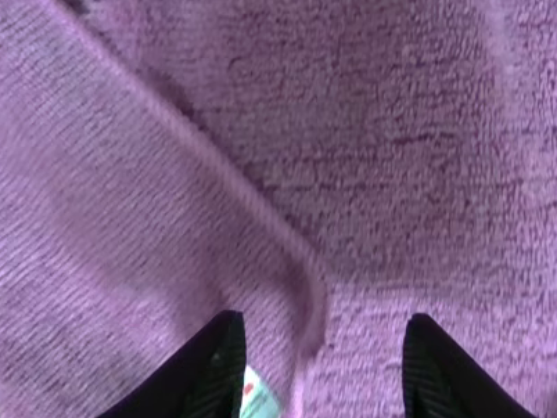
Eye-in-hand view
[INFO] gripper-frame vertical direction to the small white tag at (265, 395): down
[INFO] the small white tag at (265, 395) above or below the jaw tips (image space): below
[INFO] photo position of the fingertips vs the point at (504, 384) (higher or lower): higher
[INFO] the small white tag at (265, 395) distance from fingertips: 4.5 cm
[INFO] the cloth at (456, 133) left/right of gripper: right
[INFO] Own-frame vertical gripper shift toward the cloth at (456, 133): up
